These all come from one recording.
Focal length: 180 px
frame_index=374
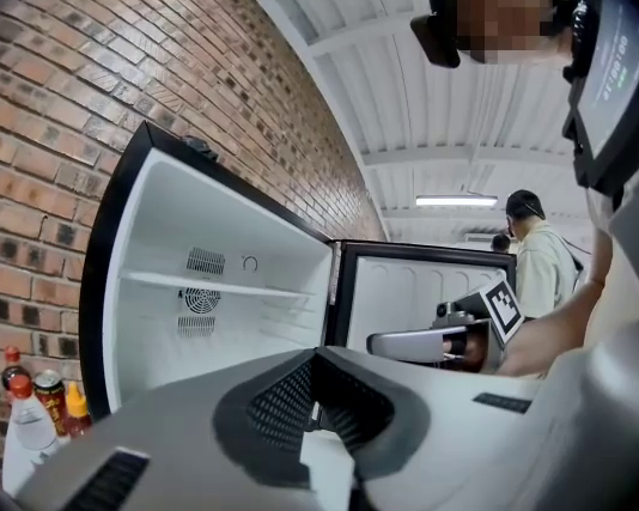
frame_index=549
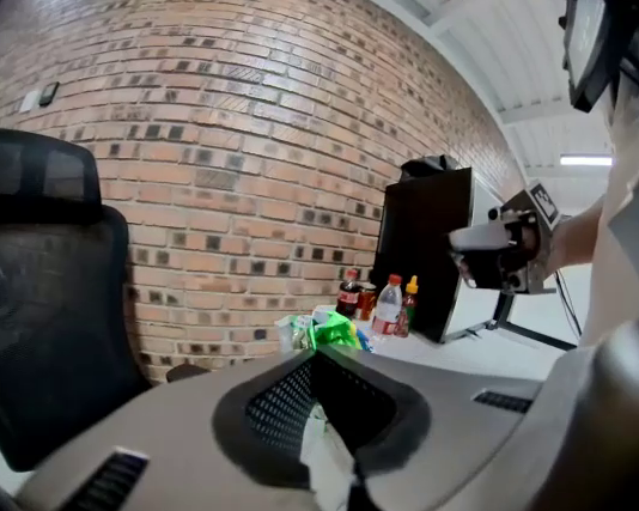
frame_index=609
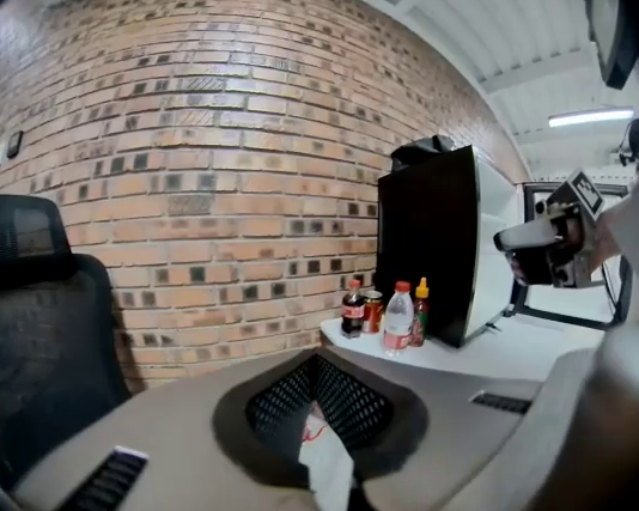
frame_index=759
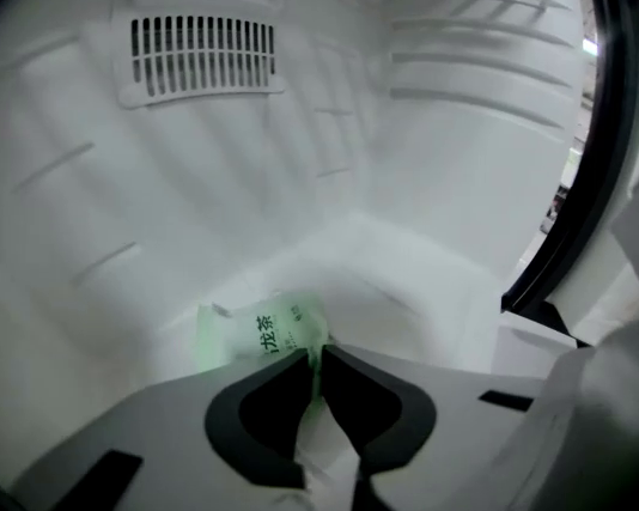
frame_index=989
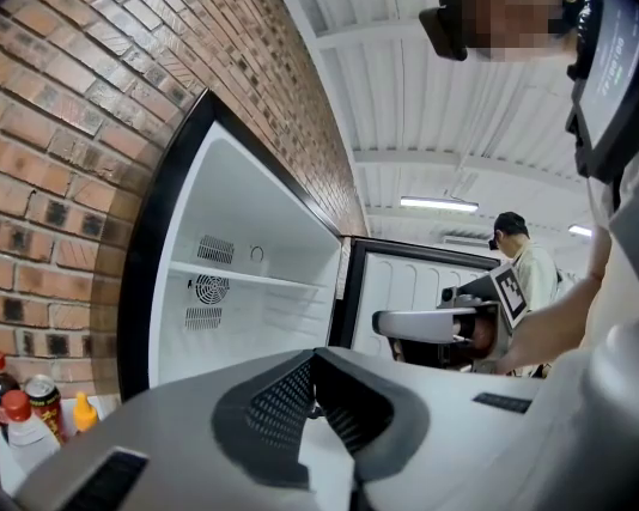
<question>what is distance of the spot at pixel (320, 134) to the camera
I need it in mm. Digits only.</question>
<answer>1076</answer>
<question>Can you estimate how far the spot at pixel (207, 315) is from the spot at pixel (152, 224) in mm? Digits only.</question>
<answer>290</answer>
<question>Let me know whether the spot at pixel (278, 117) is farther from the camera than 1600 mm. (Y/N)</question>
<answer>N</answer>
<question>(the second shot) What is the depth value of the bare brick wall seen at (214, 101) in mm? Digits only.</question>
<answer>380</answer>
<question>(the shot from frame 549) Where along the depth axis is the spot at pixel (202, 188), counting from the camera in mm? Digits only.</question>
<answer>423</answer>
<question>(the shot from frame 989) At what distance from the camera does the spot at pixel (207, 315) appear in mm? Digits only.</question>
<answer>313</answer>
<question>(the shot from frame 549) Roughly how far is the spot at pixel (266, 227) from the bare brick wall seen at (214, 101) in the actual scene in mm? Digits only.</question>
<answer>414</answer>
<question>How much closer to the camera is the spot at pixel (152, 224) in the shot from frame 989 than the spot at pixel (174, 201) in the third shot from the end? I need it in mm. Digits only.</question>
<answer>277</answer>
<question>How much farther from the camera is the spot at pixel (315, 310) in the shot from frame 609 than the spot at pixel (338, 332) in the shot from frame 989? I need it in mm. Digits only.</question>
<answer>158</answer>
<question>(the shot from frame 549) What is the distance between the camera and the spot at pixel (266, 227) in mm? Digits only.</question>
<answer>515</answer>
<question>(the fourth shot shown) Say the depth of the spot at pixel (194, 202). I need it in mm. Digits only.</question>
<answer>191</answer>
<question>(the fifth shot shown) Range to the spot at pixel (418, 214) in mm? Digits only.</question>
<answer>3117</answer>
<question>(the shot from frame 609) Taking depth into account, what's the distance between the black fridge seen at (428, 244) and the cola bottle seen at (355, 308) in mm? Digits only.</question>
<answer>251</answer>
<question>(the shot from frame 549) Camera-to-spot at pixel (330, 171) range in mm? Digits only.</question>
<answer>561</answer>
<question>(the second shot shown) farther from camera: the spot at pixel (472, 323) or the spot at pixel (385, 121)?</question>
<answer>spot at pixel (385, 121)</answer>
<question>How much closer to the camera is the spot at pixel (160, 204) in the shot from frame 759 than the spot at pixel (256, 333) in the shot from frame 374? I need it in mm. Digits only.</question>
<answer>293</answer>
